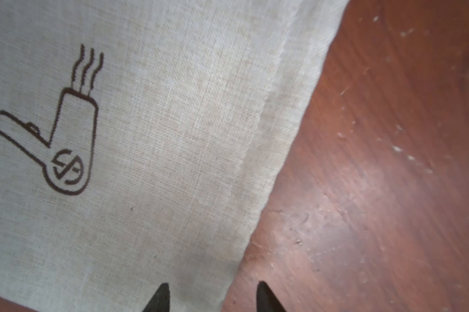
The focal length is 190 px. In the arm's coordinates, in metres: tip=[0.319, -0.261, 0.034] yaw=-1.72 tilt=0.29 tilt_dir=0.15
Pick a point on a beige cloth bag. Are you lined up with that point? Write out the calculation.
Beige cloth bag: at (152, 150)
Going straight down, the gripper lands at: (218, 263)
Gap right in the picture ≈ -0.035 m
Gap up in the picture ≈ 0.062 m
Picture right, in the arm's axes = (cos(yaw), sin(yaw)) = (cos(-1.72), sin(-1.72)) = (-0.149, -0.989)
Picture up, in the arm's axes = (-sin(yaw), cos(yaw)) = (0.989, -0.149)
Move = gap right · picture right + gap up · picture up = -0.035 · (-0.149, -0.989) + 0.062 · (0.989, -0.149) = (0.067, 0.025) m
Goal = tip + move = (0.319, -0.261) + (0.067, 0.025) = (0.386, -0.236) m
Length of the move = √(0.067² + 0.025²) = 0.072 m
Lined up (within 0.02 m)? 0.072 ≥ 0.02, so no
